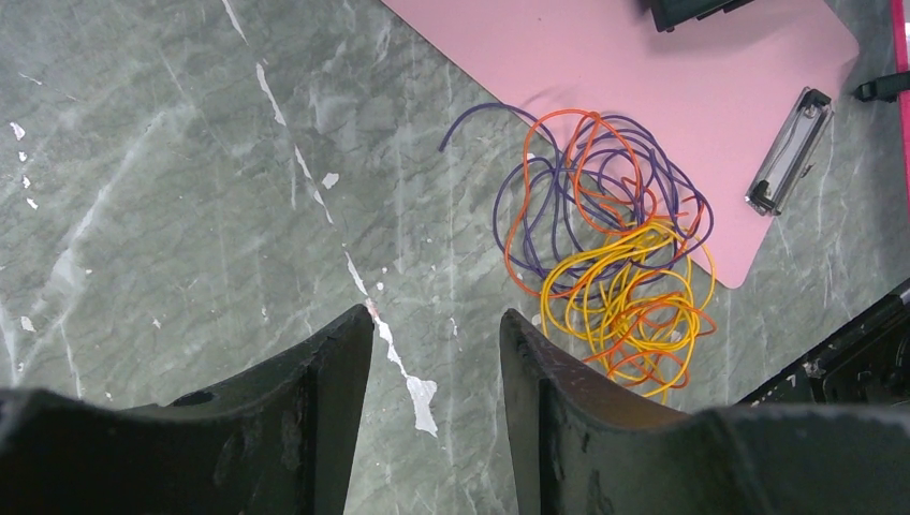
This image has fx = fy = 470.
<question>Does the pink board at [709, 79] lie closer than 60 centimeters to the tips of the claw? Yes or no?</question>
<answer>Yes.</answer>
